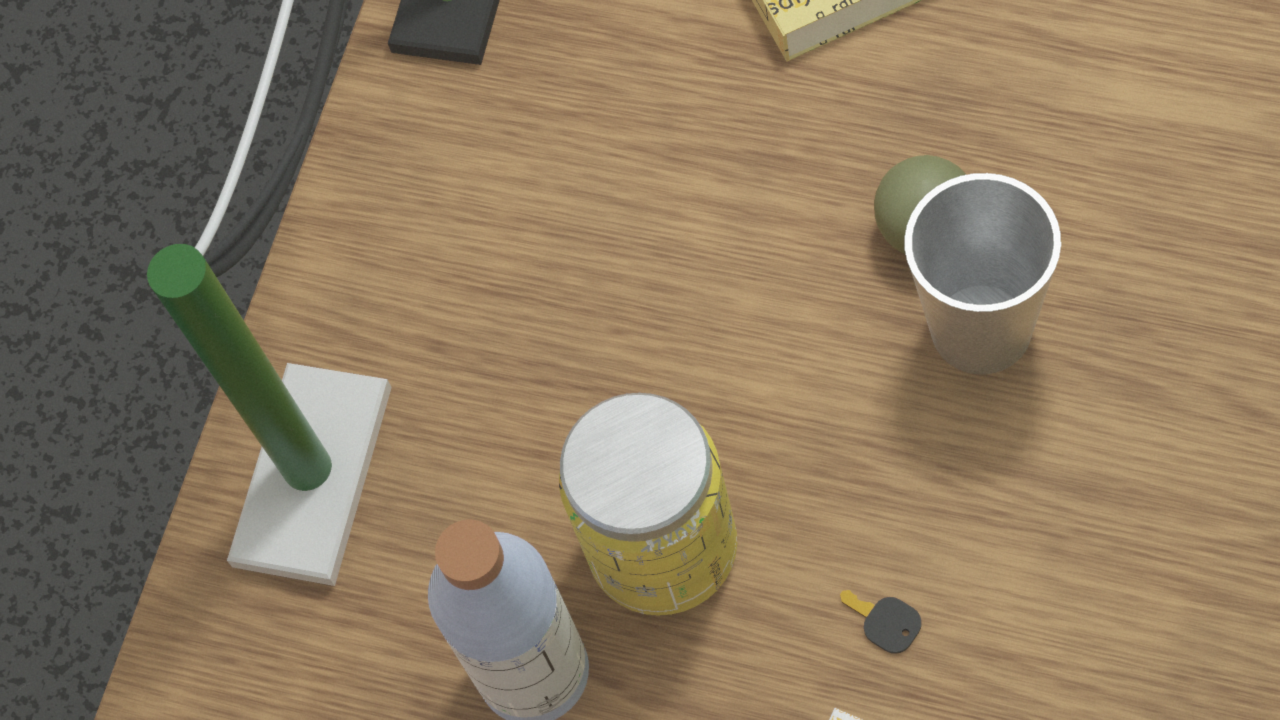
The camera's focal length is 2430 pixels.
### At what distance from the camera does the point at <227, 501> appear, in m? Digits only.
1.35

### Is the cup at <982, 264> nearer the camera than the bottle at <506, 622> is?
no

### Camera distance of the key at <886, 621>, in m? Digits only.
1.27

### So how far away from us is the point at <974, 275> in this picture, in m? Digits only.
1.33

